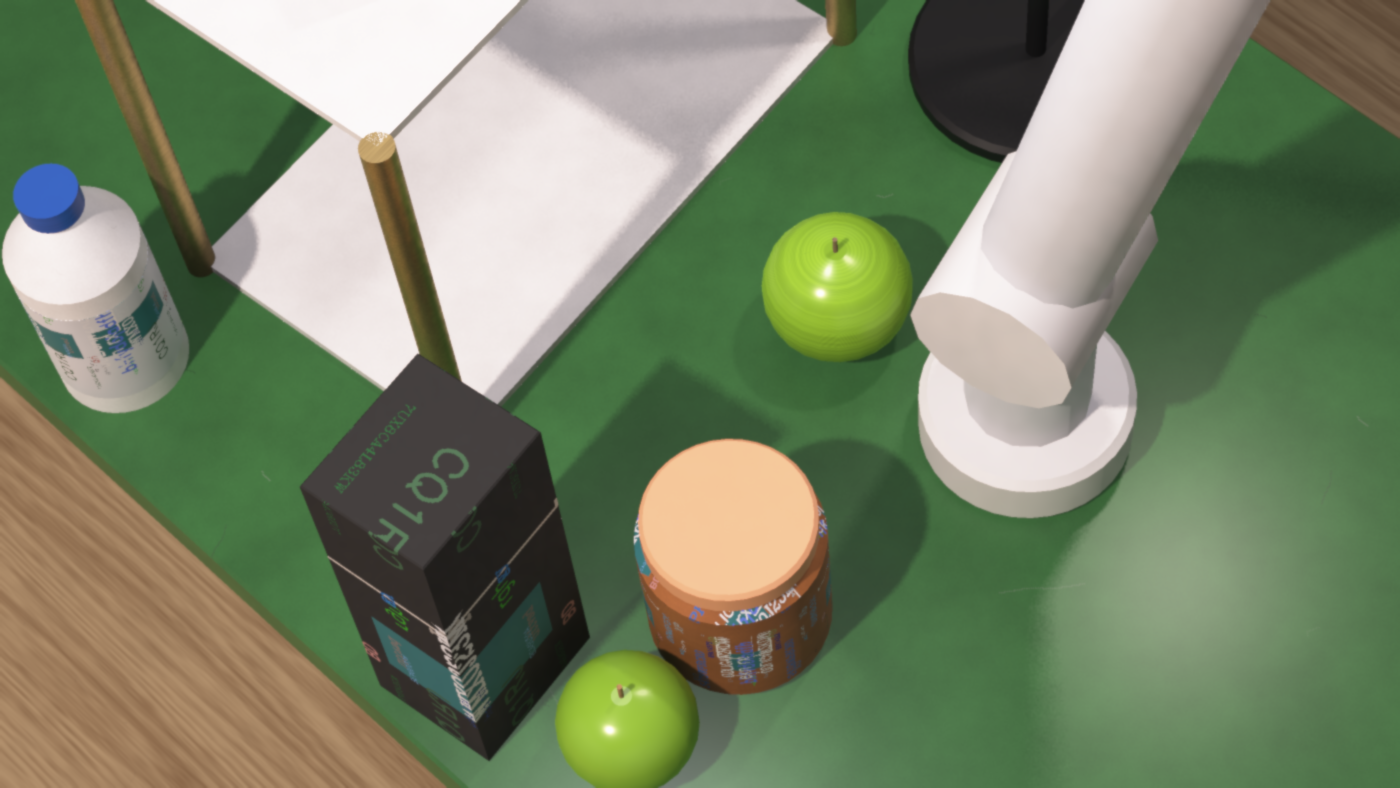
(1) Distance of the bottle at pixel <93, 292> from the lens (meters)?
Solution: approximately 1.37 m
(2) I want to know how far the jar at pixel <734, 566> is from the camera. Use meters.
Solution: approximately 1.29 m
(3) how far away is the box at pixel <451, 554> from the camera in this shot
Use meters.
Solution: approximately 1.20 m
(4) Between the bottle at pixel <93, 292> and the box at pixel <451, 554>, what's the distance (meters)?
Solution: approximately 0.28 m
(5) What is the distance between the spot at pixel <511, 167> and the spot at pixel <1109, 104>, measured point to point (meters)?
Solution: approximately 0.48 m
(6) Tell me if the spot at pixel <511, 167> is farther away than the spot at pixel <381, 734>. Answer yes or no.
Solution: no
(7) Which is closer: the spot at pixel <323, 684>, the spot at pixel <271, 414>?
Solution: the spot at pixel <271, 414>
